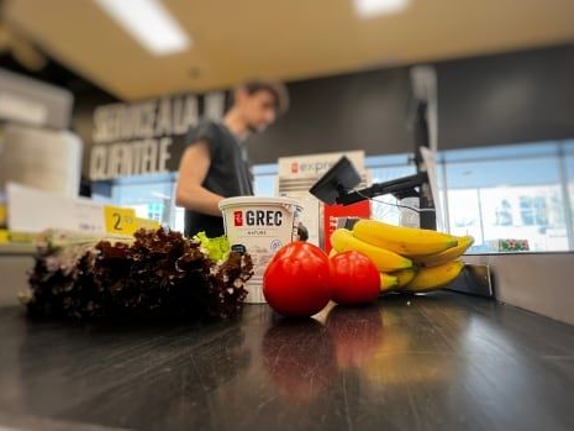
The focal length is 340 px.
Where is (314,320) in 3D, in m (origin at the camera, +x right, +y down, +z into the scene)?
(0.04, 0.15, 0.48)

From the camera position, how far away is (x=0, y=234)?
0.75 m

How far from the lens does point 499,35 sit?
7.14ft

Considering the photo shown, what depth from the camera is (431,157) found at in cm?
89

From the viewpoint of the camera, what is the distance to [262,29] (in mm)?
2252

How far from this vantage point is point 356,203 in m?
0.87

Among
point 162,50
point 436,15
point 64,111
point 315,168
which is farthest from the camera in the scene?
point 162,50

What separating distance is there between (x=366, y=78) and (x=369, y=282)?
2.27 meters

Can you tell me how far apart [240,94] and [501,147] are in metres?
1.78

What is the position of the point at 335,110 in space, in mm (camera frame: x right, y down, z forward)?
(360, -778, 2491)

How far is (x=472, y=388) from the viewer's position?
20cm

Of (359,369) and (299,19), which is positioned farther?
(299,19)

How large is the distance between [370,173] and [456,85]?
1.81 meters

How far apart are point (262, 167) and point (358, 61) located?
1.77 metres

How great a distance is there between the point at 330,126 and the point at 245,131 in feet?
4.10

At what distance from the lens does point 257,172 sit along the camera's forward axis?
1117 mm

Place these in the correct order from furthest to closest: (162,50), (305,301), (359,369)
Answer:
(162,50) > (305,301) > (359,369)

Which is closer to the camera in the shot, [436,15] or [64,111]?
[64,111]

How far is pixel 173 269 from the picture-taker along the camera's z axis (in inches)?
18.9

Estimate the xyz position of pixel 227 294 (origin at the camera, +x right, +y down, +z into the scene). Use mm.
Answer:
(-83, 112, 480)

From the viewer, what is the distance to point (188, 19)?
2146 mm

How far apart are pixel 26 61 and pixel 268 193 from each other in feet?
4.94

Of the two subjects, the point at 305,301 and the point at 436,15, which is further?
the point at 436,15
